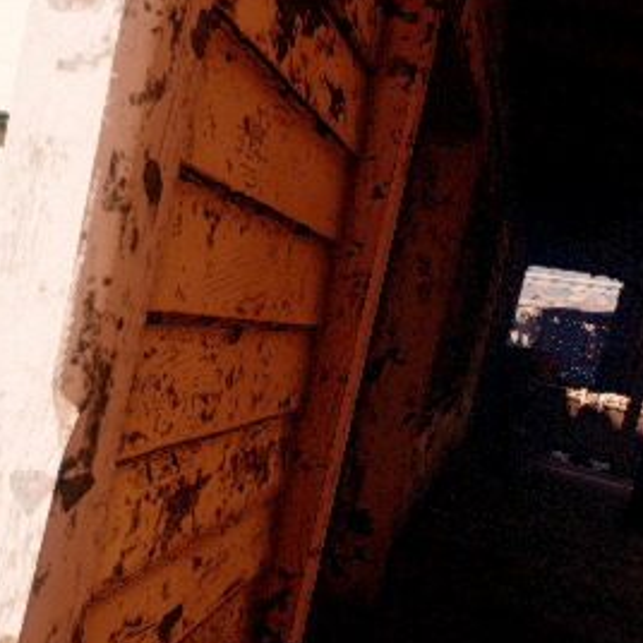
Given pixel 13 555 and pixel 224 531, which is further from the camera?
pixel 224 531

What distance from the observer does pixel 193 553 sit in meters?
1.47

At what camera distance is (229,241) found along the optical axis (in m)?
1.30

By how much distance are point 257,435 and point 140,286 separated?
825 millimetres

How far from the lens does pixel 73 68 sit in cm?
86

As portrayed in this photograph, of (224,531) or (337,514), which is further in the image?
(337,514)

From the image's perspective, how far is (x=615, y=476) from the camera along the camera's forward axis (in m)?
10.2

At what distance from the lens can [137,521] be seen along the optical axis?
1170 millimetres

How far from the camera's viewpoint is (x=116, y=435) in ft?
3.22

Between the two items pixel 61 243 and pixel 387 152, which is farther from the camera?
pixel 387 152

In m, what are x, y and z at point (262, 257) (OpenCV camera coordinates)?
(-0.12, -0.12, 1.48)

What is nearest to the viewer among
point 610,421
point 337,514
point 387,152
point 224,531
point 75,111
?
point 75,111

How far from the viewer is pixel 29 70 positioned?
864 millimetres

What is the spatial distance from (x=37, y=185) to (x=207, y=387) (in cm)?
57

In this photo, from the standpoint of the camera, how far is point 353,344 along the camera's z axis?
6.47 feet

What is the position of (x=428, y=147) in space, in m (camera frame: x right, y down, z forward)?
(0.43, -0.77, 3.60)

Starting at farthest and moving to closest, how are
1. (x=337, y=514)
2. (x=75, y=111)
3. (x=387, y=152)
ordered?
(x=337, y=514)
(x=387, y=152)
(x=75, y=111)

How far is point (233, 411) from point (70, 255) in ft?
2.26

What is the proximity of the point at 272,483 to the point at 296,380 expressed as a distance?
26cm

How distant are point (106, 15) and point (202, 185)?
35cm

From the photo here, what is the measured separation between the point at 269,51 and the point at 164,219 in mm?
434

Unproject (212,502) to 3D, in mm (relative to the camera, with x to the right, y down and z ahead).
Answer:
(-221, 355, 1485)

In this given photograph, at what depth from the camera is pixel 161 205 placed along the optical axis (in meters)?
0.97
